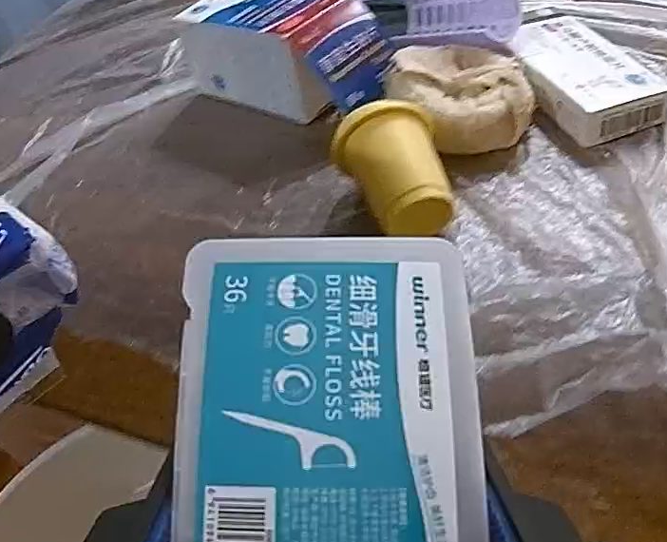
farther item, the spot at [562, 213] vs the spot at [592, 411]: The spot at [562, 213]
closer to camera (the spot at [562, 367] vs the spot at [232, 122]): The spot at [562, 367]
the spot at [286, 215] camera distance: 21 centimeters
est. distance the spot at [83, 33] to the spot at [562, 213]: 35 centimeters
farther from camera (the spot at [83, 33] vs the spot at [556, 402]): The spot at [83, 33]
